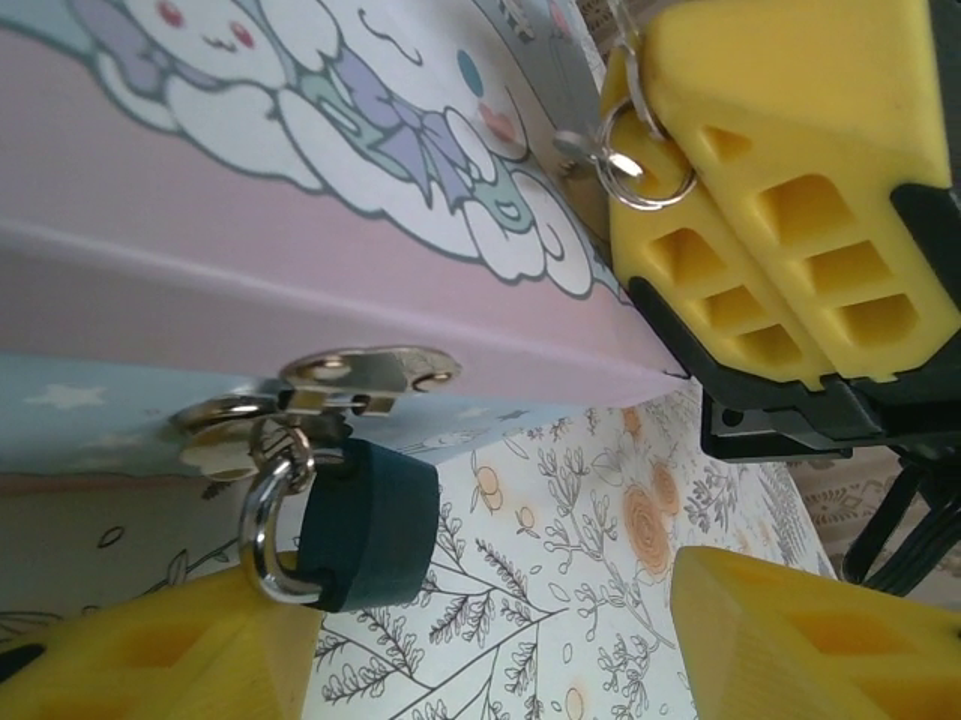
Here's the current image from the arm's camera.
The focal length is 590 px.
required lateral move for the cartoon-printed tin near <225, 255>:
Left.
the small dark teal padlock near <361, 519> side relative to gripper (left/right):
Left.
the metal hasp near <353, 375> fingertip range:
4.9cm.
